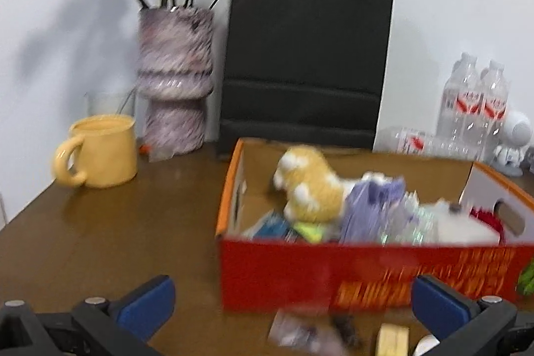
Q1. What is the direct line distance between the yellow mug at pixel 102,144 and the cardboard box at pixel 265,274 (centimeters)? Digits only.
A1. 30.8

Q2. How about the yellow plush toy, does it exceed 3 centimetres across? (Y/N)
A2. Y

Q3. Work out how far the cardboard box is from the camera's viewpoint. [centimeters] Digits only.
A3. 25.6

